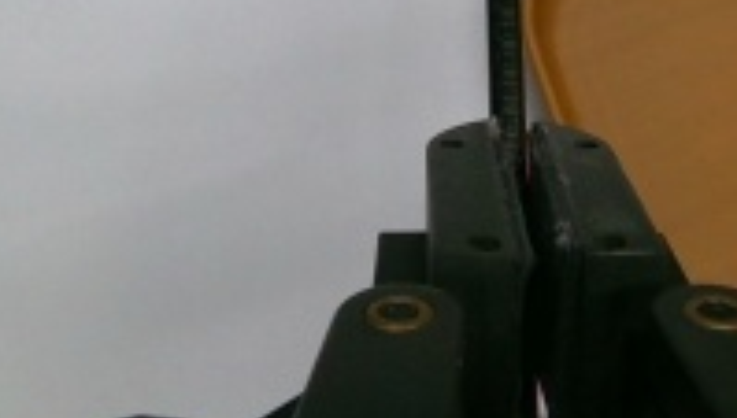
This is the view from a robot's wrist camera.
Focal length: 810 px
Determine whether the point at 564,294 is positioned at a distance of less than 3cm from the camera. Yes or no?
no
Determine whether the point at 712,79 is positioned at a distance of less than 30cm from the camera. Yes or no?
yes
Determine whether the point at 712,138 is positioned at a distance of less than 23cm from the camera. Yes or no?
yes
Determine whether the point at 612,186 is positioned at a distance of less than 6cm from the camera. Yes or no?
no
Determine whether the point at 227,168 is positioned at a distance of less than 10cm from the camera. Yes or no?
no
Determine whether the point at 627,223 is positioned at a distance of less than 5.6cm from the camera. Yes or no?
no
